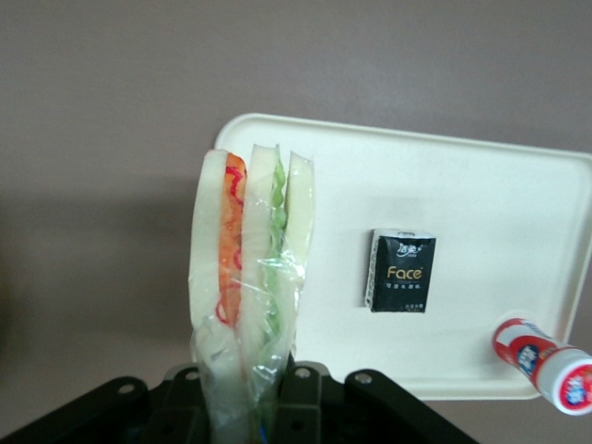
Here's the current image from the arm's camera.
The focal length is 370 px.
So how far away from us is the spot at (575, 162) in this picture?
14.2 in.
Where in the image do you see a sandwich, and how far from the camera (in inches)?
(248, 267), 5.8 in
